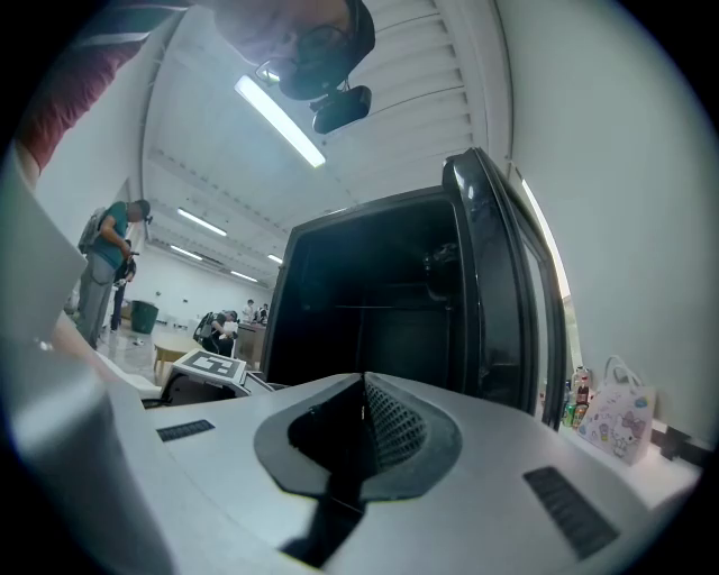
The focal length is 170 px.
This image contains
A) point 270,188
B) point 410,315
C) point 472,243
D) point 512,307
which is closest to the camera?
point 512,307

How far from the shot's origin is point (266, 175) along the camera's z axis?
2210 mm

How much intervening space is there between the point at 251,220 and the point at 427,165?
11.349 ft

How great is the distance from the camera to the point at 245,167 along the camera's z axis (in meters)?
2.018

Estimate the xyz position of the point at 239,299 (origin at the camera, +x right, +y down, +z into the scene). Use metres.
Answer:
(-4.571, 0.438, 5.474)

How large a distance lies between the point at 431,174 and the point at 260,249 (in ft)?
16.584

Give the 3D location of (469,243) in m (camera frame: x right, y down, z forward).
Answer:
(0.124, -0.052, 0.178)

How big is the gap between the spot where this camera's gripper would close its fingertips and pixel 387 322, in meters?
0.423

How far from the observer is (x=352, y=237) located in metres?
0.345

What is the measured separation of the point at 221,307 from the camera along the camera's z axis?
199.42 inches

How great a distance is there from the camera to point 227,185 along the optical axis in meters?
2.323

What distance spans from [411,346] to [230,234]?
17.819 feet

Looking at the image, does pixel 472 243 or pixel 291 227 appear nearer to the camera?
pixel 472 243

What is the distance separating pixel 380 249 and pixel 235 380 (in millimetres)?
343

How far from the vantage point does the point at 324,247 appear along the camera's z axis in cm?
38.7

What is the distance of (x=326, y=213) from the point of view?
10.169ft

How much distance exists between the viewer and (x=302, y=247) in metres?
0.362

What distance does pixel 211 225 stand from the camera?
2.968 metres

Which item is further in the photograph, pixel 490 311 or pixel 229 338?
pixel 229 338

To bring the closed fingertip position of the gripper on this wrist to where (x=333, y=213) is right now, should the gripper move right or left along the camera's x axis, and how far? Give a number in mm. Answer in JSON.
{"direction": "left", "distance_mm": 55}

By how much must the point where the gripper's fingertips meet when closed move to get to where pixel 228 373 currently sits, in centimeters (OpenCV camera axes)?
(-11.6, 2.6, 1.5)

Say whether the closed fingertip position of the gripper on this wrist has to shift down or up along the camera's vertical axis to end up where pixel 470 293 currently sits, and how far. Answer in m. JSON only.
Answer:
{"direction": "up", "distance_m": 0.046}

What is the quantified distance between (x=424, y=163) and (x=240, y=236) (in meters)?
4.730

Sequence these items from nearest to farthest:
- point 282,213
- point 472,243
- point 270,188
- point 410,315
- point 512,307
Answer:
point 512,307, point 472,243, point 410,315, point 270,188, point 282,213

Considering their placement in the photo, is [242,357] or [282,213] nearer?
[242,357]

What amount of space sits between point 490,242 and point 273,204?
12.050ft

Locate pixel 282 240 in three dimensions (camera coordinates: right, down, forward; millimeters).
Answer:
(-1980, -1142, 3855)
